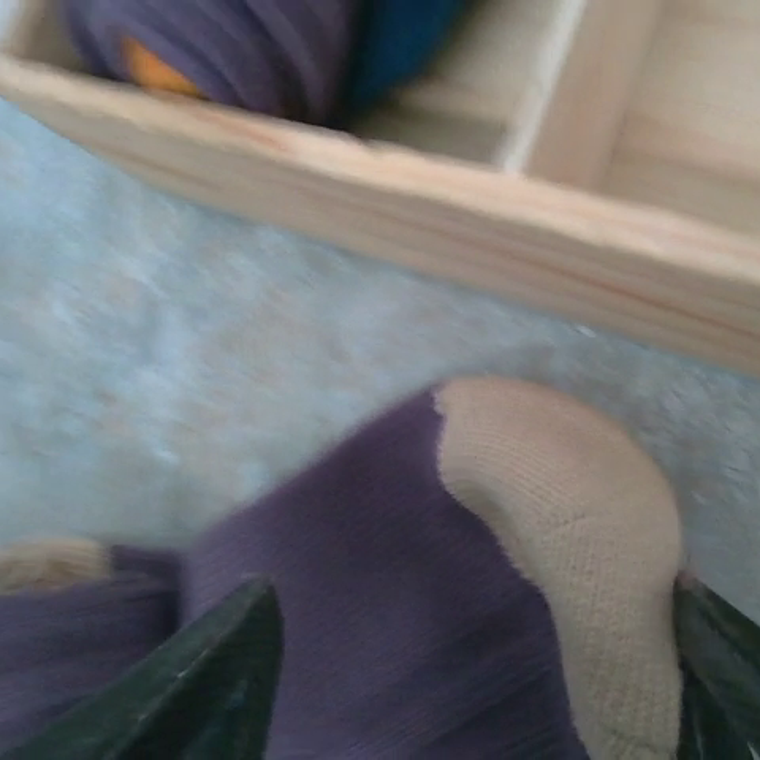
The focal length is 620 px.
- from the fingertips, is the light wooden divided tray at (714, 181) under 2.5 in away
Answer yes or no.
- no
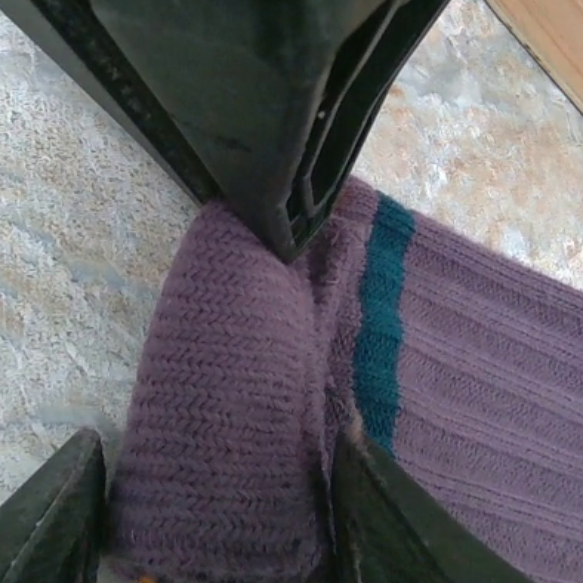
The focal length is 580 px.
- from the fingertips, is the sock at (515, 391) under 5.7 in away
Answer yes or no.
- yes
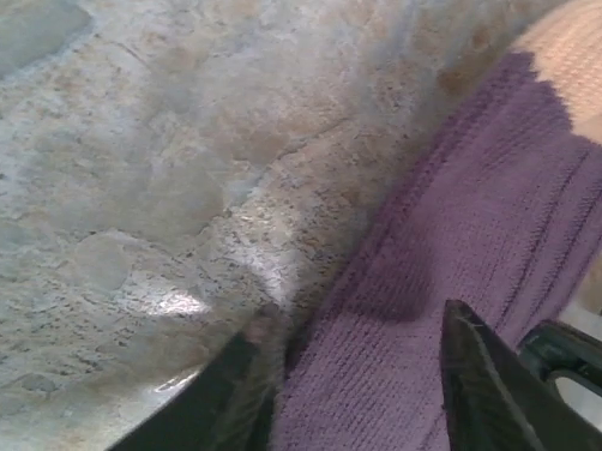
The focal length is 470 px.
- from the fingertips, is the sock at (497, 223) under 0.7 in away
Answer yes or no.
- no
